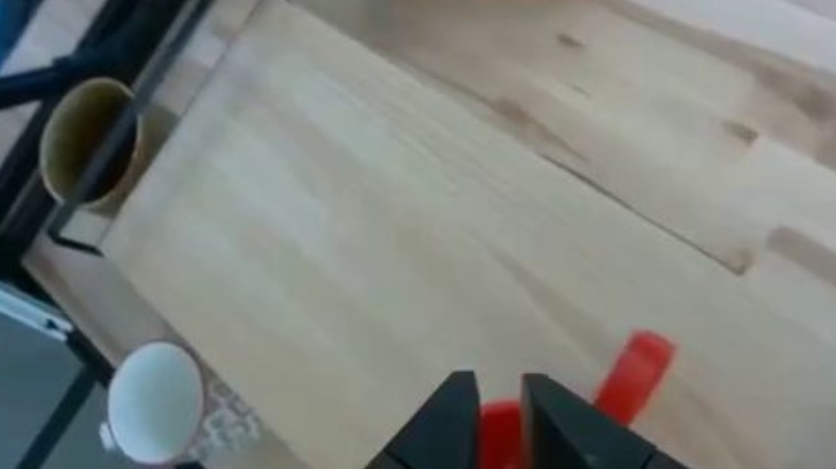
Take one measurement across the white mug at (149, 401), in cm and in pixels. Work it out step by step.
True span ~ 8.4 cm
Edge pixels: (116, 372), (208, 453)
Apparent span = sqrt((208 - 116)**2 + (453 - 372)**2) = 123 px
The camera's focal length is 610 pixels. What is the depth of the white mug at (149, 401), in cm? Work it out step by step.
Distance from the camera = focal length * true span / apparent span = 610 * 8.4 / 123 = 41.7 cm
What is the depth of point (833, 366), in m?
0.244
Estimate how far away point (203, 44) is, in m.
0.368
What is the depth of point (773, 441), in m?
0.248
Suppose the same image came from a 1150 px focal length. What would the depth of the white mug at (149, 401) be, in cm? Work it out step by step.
Distance from the camera = focal length * true span / apparent span = 1150 * 8.4 / 123 = 78.5 cm
